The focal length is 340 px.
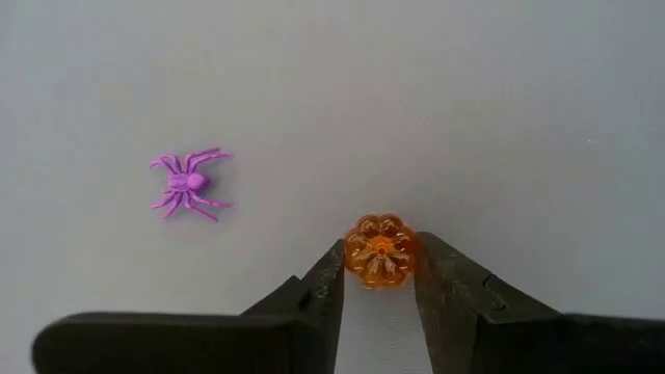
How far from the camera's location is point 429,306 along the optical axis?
0.082m

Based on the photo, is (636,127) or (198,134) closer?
(636,127)

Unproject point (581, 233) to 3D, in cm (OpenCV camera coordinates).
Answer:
(7.2, 1.3, 9.8)

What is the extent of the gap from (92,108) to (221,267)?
83mm

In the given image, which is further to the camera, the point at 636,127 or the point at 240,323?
the point at 636,127

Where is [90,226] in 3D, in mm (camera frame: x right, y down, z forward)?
(-93, 14, 127)

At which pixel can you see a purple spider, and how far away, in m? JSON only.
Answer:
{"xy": [187, 184], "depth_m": 0.119}

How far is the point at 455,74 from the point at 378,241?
5.9cm

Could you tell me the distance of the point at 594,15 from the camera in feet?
0.338

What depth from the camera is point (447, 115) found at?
10.8cm

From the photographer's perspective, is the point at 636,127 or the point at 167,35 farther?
the point at 167,35

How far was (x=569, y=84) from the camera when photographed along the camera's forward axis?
0.335ft

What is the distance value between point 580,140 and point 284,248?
9.8 cm

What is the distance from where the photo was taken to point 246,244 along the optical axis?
11.5 cm

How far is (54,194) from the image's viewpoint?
0.131m

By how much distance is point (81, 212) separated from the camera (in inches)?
5.04

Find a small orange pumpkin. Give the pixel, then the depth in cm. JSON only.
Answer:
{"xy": [379, 250], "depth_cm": 10.1}

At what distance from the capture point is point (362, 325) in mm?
106

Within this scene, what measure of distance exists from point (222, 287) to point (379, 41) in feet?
0.327
